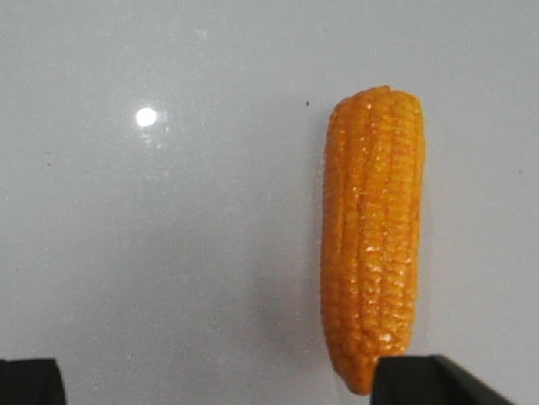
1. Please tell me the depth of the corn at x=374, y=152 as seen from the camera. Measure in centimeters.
26.0cm
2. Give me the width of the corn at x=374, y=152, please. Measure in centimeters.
4.0cm
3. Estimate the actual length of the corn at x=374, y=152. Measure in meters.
0.134m
